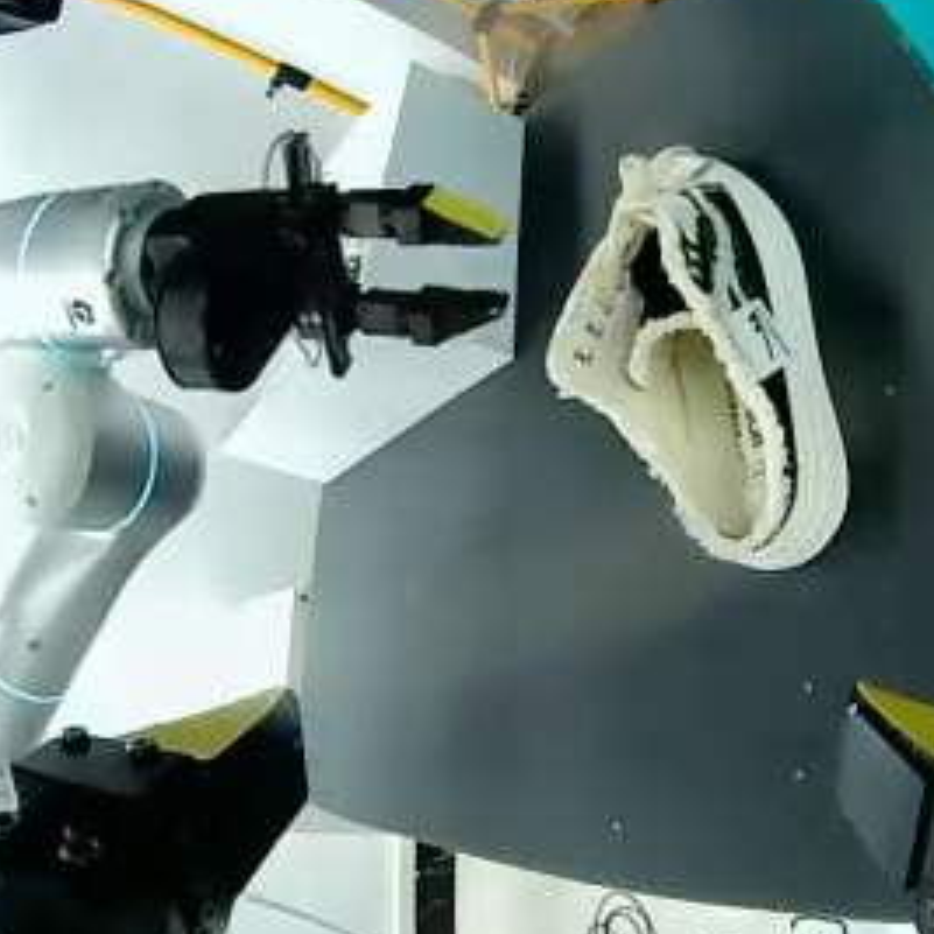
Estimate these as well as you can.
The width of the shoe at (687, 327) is 12.8 cm.
